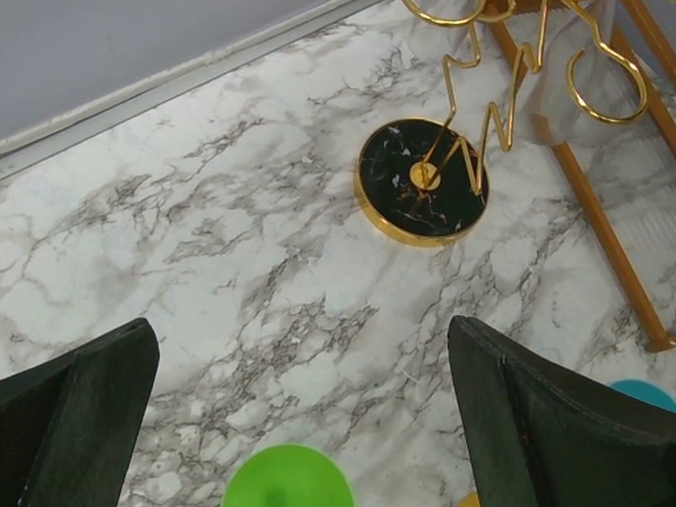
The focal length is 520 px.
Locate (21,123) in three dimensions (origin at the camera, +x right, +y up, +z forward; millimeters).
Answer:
(-331, 136, 532)

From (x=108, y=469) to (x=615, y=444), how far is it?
0.101m

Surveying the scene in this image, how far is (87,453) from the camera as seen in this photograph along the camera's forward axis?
0.102 meters

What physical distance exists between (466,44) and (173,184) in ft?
1.411

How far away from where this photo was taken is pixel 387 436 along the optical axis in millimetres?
493

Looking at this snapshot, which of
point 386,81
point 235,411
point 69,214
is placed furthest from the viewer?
point 386,81

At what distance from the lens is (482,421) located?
119 mm

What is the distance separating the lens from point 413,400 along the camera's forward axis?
0.510 m

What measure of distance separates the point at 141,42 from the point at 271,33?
0.543 ft

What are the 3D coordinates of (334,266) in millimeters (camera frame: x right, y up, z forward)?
(-4, -13, 546)

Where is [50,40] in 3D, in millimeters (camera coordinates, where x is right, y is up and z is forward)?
(-269, 199, 478)

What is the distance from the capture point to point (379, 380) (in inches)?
20.13

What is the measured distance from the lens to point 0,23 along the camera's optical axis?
17.06 inches

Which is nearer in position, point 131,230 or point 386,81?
point 131,230

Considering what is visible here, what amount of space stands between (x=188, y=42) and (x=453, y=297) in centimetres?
41.5

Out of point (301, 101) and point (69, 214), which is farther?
point (301, 101)

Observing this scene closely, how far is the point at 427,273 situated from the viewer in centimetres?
56.2

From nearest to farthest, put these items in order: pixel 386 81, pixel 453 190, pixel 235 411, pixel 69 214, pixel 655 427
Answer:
pixel 655 427 < pixel 235 411 < pixel 69 214 < pixel 453 190 < pixel 386 81

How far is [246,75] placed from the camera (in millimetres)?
615

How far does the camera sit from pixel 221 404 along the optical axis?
0.476 metres

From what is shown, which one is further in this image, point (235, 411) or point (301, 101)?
point (301, 101)

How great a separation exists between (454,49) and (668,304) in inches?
15.99
